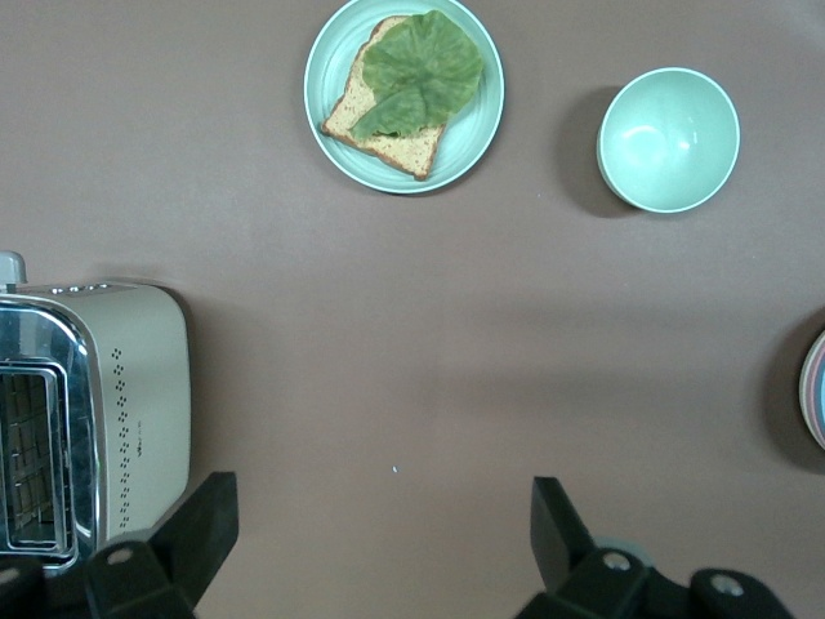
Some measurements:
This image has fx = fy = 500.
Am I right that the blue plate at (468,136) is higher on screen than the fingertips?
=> Yes.
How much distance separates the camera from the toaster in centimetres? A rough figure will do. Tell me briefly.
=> 38 cm.
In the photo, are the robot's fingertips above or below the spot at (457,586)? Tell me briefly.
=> In the photo, the robot's fingertips are above the spot at (457,586).
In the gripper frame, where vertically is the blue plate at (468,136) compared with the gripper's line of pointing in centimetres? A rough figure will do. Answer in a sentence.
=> Move 21 cm up.
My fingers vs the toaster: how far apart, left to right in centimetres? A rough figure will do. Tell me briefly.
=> For the toaster: 24 cm left.
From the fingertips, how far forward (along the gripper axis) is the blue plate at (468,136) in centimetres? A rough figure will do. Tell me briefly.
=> 37 cm in the pointing direction.
